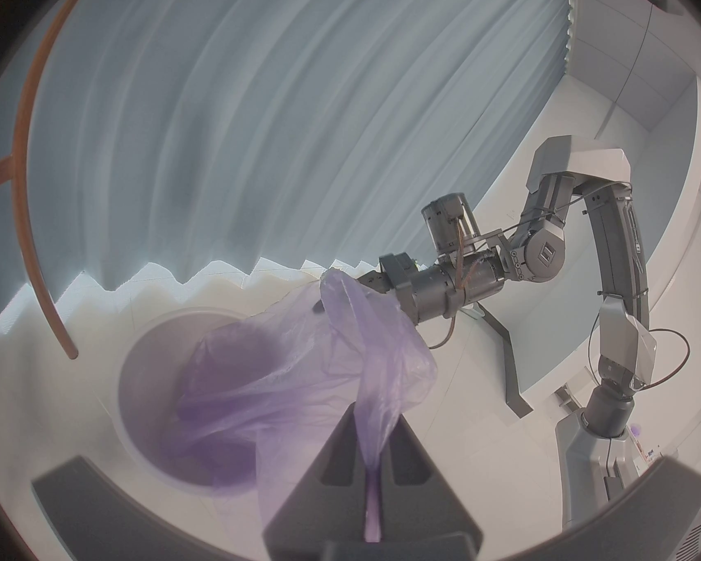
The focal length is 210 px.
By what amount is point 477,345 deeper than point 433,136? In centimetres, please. Around 41.3 centimeters, I think.
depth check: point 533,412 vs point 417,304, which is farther Point 533,412 lies farther out.
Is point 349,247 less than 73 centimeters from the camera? no
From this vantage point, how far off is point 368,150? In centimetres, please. About 68.1 centimeters from the camera.
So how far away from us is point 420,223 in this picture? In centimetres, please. The depth is 128.0 centimeters.
